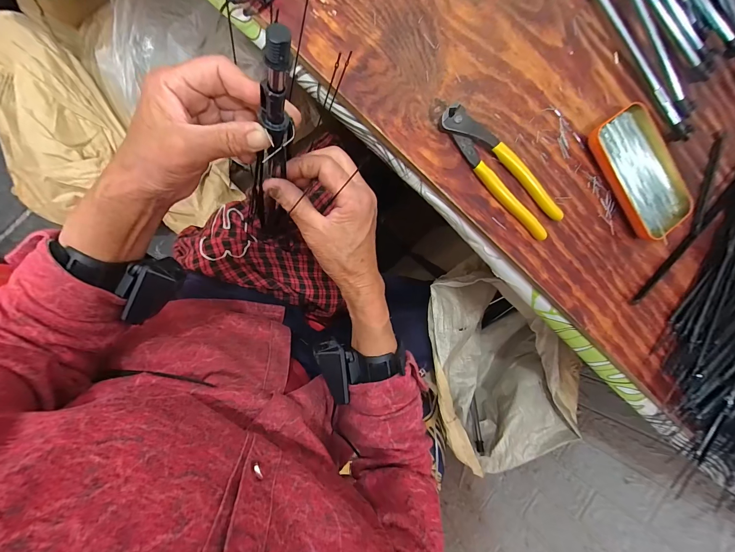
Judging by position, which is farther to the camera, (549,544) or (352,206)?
(549,544)

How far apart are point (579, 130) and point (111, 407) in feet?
1.589

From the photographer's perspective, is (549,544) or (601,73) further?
(549,544)

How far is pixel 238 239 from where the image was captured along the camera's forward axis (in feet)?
1.464

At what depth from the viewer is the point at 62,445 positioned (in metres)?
0.156

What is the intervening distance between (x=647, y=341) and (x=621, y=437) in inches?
18.71

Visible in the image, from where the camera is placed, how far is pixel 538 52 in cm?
33.3

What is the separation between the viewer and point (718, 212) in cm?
37.4

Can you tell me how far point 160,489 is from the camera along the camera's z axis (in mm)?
165

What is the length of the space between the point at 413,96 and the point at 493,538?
3.103ft

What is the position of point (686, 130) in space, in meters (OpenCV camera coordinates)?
(0.358, -0.163, 0.350)

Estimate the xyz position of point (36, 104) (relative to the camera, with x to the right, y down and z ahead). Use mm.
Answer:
(-668, -347, 632)

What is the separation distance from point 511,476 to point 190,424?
0.883m

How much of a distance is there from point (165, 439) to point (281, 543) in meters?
0.093

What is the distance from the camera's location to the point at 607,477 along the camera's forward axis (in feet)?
2.147

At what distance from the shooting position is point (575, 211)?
1.143 ft

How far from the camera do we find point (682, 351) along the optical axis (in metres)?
0.366

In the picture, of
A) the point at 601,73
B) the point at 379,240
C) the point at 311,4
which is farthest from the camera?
the point at 379,240

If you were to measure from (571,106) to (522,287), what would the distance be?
0.207 m

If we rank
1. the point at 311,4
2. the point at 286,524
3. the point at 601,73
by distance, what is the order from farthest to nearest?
the point at 601,73 → the point at 311,4 → the point at 286,524

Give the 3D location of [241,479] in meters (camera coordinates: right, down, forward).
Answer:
(-0.082, 0.132, 0.203)

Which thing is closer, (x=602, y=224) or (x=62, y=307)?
(x=62, y=307)

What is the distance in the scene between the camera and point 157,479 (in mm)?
168
